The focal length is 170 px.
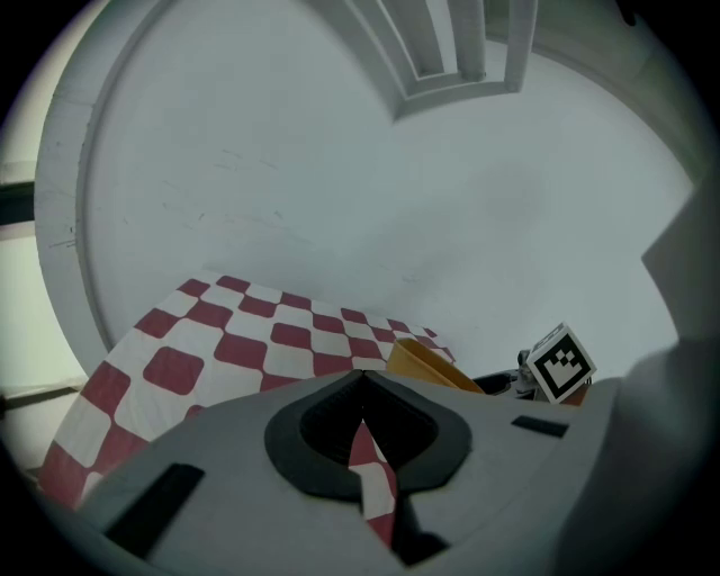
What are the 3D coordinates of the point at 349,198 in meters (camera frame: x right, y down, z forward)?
(-0.055, -0.409, 0.723)

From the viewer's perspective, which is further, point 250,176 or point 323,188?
point 323,188

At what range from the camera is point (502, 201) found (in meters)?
0.50

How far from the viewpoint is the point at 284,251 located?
0.60 metres

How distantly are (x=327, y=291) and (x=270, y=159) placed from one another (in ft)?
2.15

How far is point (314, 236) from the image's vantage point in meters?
0.69

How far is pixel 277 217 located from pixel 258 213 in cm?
7.0

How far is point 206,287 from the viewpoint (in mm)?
319

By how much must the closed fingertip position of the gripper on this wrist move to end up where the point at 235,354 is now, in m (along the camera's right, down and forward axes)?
(-0.214, 0.057, 0.122)

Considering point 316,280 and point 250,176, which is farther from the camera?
point 316,280

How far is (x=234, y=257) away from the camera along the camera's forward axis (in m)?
0.45

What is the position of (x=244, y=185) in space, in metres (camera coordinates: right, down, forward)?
(-0.315, -0.278, 0.364)

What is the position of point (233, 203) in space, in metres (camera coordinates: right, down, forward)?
(-0.345, -0.229, 0.367)

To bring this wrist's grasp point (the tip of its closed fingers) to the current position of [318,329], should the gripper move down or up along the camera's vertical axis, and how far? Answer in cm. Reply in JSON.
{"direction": "down", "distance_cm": 4.5}

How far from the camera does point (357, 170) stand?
0.66m

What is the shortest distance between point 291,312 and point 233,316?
0.450ft

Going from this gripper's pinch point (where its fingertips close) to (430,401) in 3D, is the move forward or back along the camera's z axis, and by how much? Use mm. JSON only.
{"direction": "back", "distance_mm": 42}

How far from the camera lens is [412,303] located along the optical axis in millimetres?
710

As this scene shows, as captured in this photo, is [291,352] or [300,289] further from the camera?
[300,289]

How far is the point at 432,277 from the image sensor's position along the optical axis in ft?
2.17

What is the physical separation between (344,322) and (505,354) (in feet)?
2.19

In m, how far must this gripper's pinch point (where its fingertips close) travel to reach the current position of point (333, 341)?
0.28

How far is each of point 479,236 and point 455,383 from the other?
1.824 feet

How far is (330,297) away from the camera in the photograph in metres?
0.90

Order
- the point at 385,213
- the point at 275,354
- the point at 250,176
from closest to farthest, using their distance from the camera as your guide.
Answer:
1. the point at 275,354
2. the point at 250,176
3. the point at 385,213

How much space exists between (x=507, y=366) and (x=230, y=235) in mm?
1103

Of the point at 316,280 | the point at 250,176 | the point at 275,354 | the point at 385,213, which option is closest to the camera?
the point at 275,354
